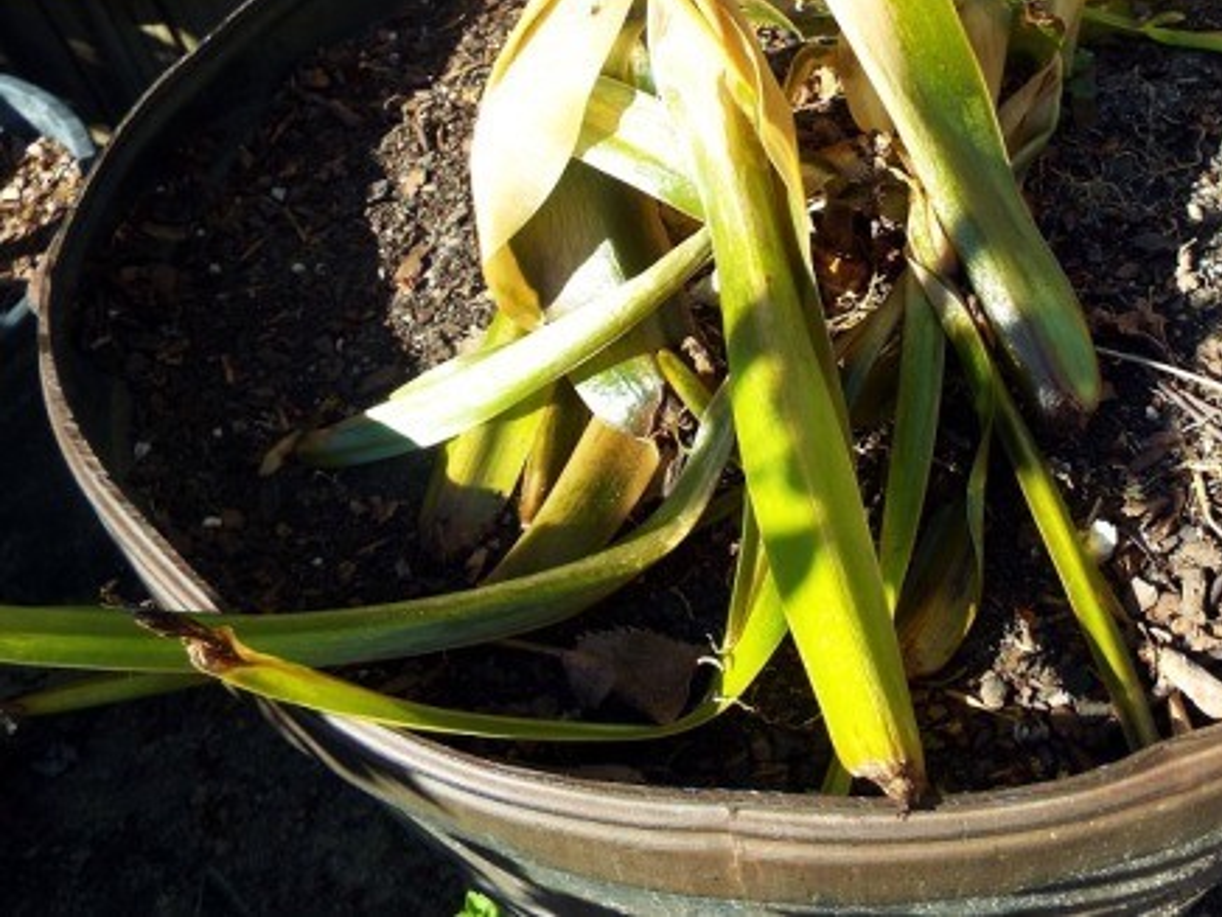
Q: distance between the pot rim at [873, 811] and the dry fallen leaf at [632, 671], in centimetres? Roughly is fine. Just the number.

13

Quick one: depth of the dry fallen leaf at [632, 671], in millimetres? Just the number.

759

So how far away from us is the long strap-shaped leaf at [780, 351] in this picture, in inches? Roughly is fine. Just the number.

30

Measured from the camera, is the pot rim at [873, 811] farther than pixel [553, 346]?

Nope

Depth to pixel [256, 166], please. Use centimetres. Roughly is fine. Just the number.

94

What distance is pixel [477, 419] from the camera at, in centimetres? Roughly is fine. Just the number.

80

